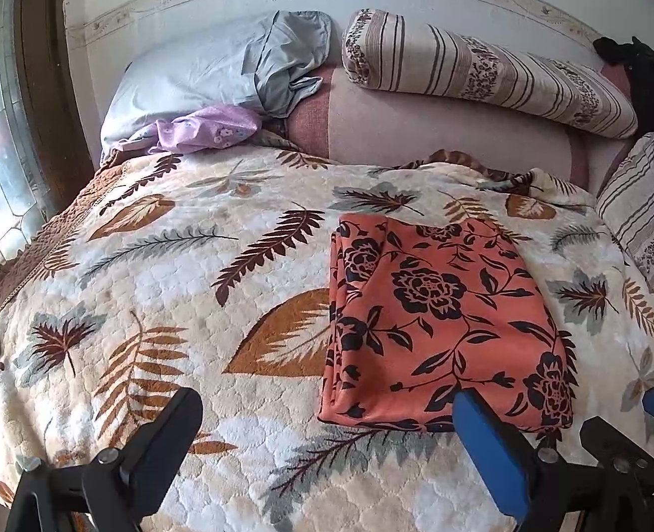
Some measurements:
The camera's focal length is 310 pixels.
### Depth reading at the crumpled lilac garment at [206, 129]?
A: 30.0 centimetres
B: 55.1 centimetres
B

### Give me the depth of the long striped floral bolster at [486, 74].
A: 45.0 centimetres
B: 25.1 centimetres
A

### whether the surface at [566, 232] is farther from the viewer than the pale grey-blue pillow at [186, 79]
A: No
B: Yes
A

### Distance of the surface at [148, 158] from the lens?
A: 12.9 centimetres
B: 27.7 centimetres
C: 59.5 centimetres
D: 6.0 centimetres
C

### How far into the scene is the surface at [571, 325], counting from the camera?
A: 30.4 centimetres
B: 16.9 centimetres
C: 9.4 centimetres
A

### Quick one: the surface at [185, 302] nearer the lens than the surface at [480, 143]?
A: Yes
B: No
A

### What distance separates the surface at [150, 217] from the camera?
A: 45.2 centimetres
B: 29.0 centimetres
A

